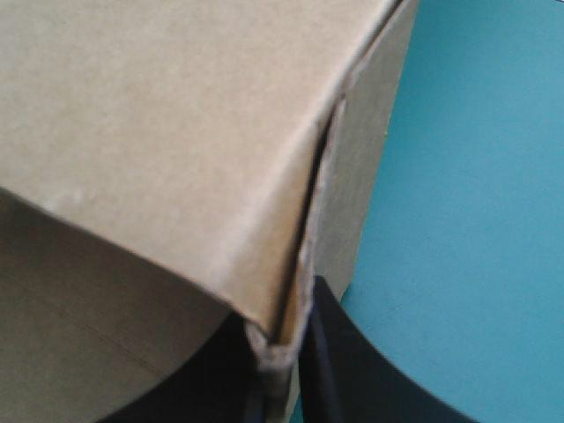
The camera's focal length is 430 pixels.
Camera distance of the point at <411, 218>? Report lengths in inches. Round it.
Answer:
11 in
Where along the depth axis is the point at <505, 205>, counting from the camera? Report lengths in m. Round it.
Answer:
0.28 m
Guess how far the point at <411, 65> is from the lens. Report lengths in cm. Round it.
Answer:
36 cm
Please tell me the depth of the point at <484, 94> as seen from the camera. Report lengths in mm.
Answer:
336 mm
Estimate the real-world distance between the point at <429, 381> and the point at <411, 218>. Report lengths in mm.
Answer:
99 mm
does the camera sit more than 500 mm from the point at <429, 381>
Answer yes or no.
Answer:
no
